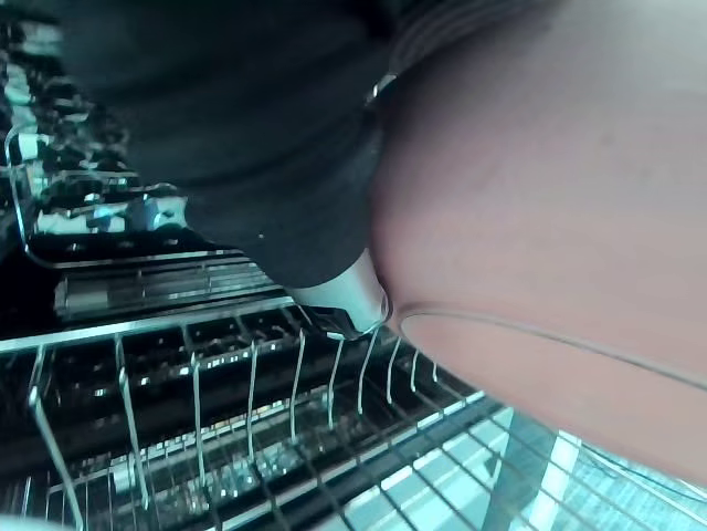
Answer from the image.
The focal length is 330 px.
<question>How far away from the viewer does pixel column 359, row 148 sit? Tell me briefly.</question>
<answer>Close to 0.060 m.</answer>
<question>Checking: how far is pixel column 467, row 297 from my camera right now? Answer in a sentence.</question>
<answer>Pixel column 467, row 297 sits about 0.080 m away.</answer>
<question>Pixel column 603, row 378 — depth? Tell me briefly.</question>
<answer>Depth: 0.066 m.</answer>
